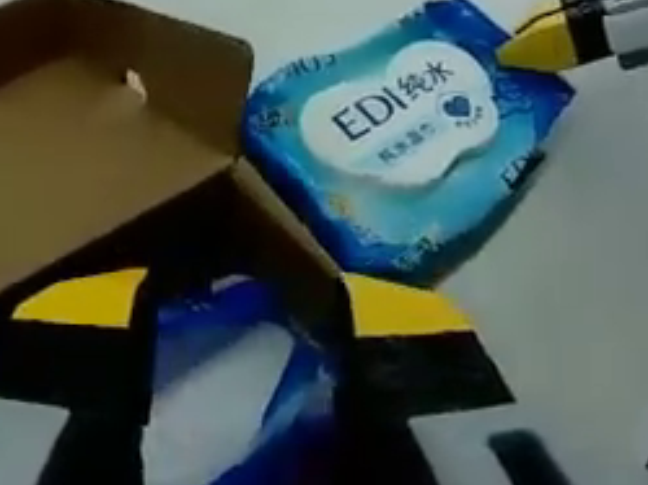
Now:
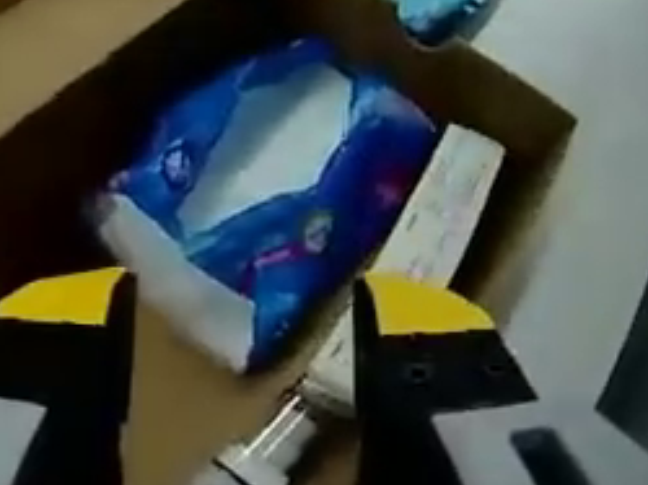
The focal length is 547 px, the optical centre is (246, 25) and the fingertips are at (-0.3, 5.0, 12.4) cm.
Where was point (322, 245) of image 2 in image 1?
out of view
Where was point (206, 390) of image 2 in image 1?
out of view
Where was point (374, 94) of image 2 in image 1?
[304, 396]
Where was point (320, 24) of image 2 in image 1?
[270, 264]
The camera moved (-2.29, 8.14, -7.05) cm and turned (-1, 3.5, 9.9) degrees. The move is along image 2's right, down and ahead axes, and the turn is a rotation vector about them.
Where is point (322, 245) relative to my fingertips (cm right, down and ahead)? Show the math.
In image 1: out of view, so can't triangulate
Depth ≈ 19.0 cm
Right of the camera ≈ 2.8 cm
Down from the camera ≈ 8.1 cm
Offset = (right, down, depth) - fingertips = (2.8, 8.1, 19.0) - (-0.3, 5.0, 12.4) = (3.1, 3.1, 6.6) cm
Would closing now pinch that exact spot? no
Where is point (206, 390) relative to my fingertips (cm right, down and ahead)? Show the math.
In image 1: out of view, so can't triangulate
Depth ≈ 18.6 cm
Right of the camera ≈ -1.7 cm
Down from the camera ≈ 14.8 cm
Offset = (right, down, depth) - fingertips = (-1.7, 14.8, 18.6) - (-0.3, 5.0, 12.4) = (-1.4, 9.8, 6.2) cm
Would closing now pinch that exact spot? no
